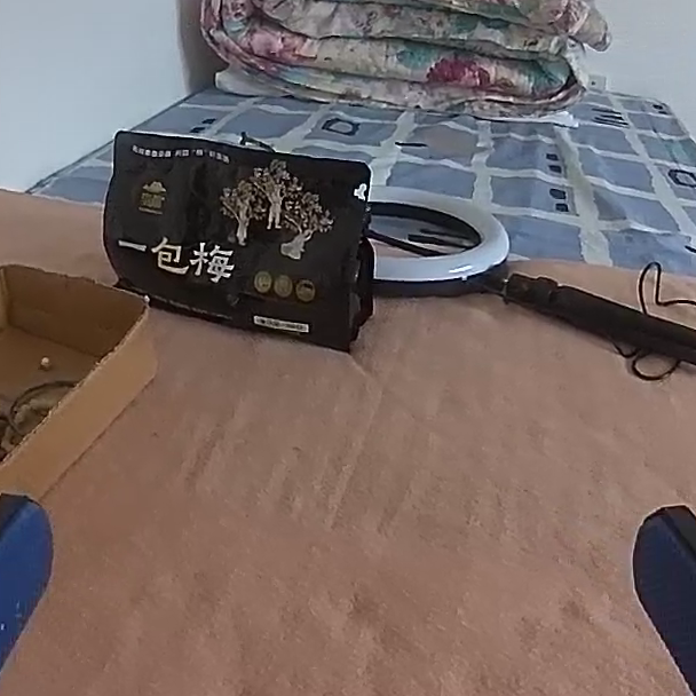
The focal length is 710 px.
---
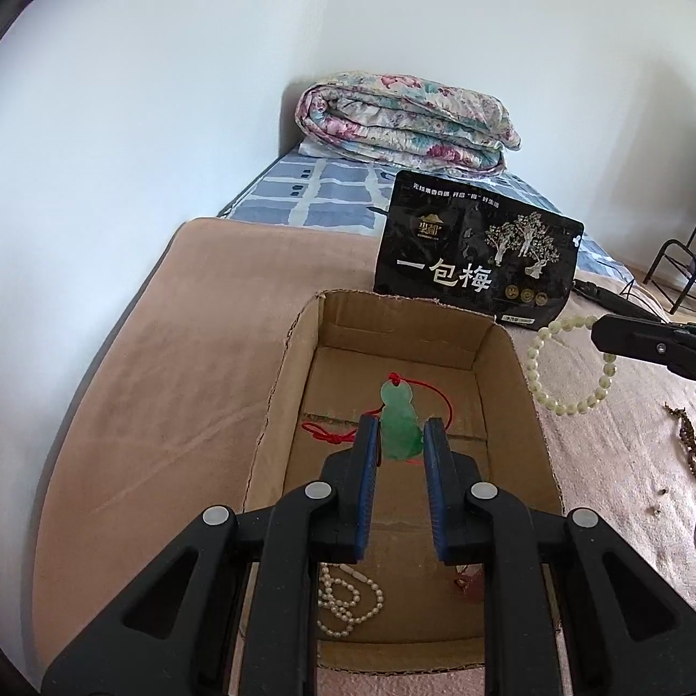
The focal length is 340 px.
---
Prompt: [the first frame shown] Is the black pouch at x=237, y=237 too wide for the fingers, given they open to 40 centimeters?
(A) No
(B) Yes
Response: (A) No

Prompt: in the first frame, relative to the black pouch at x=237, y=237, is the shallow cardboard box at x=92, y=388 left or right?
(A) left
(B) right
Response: (A) left

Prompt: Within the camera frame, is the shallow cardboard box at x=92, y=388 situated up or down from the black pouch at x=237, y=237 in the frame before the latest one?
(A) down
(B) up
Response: (A) down

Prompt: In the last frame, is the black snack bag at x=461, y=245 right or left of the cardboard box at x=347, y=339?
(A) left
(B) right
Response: (B) right

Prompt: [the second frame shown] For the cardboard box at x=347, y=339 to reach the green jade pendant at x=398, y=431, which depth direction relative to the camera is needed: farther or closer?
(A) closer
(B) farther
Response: (A) closer

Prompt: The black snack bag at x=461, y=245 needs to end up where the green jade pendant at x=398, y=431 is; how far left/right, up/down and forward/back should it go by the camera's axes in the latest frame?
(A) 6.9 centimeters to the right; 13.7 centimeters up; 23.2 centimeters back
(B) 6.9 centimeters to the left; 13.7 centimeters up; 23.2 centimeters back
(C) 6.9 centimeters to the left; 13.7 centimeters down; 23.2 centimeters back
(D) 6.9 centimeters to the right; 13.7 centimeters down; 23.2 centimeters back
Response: (C) 6.9 centimeters to the left; 13.7 centimeters down; 23.2 centimeters back

